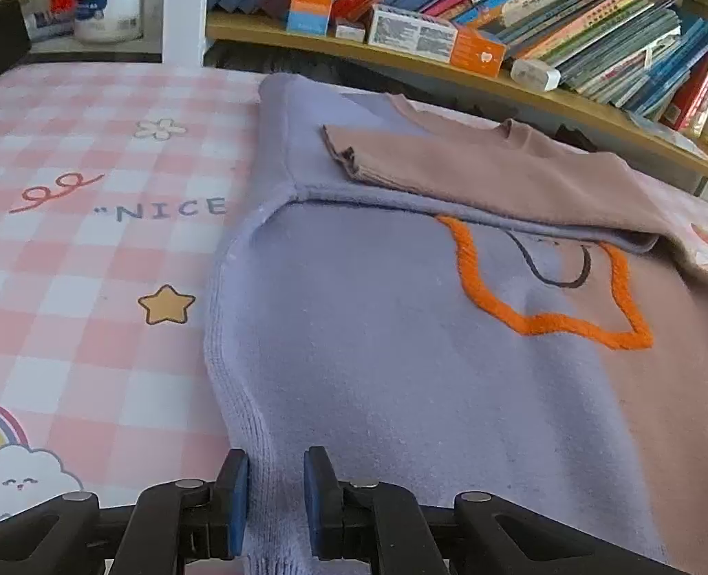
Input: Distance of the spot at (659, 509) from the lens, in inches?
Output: Somewhere near 7.3in.
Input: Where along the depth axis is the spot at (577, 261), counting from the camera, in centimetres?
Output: Depth: 30.2cm.
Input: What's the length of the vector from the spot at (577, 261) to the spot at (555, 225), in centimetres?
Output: About 3.3cm.
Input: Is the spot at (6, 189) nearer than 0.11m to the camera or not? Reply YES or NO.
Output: NO.
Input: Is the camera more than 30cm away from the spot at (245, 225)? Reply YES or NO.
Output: NO.
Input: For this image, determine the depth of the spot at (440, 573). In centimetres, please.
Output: Around 6.6cm.
